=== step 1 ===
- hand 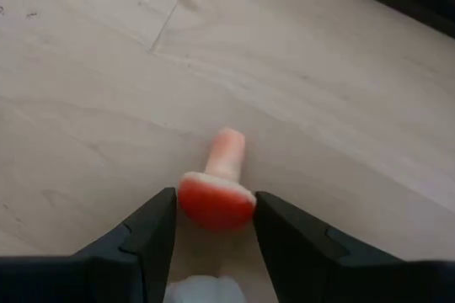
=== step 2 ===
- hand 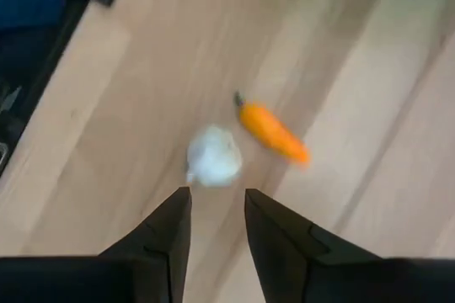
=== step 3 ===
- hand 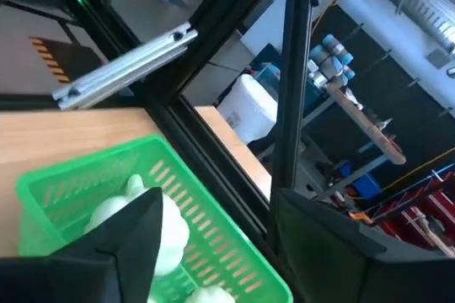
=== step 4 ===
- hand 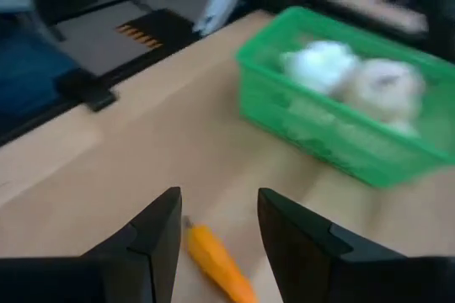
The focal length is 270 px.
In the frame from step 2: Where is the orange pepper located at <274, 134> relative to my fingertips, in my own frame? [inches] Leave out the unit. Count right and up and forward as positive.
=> 1.5, 0.3, 2.5
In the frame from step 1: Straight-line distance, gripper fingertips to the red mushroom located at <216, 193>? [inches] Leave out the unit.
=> 0.7
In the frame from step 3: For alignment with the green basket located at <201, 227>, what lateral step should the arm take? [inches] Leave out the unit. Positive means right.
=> -0.2
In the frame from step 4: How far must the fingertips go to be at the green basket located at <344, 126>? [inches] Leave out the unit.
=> 4.6
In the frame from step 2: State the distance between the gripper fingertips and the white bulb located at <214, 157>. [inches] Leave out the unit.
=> 2.4
